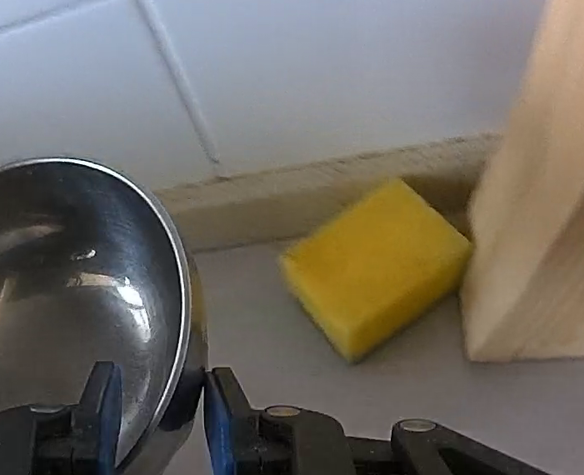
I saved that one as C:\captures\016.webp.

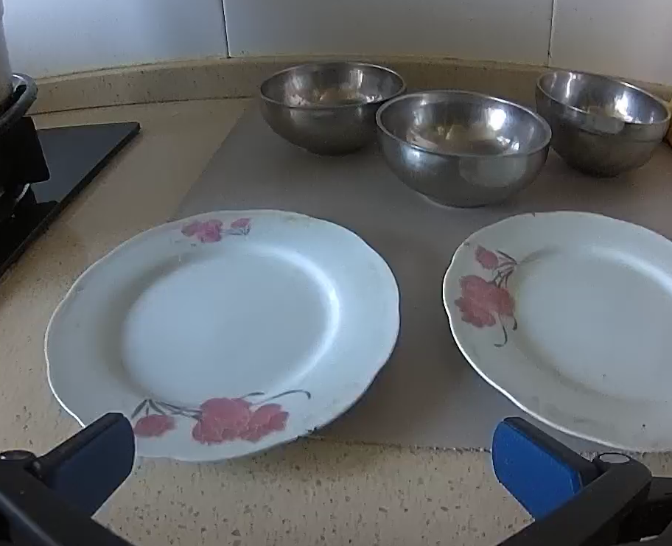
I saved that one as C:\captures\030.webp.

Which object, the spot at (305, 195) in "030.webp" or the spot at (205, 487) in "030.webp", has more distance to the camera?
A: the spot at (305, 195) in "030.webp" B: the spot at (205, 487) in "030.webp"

A: the spot at (305, 195) in "030.webp"

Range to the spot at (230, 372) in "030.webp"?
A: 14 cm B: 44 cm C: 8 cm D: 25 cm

D: 25 cm

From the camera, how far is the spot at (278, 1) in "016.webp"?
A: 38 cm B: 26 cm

B: 26 cm

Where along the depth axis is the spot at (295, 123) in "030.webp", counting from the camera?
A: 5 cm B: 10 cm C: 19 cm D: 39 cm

D: 39 cm

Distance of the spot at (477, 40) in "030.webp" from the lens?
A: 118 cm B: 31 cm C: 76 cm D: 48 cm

D: 48 cm

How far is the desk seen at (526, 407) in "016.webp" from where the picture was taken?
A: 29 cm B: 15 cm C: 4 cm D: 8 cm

A: 29 cm

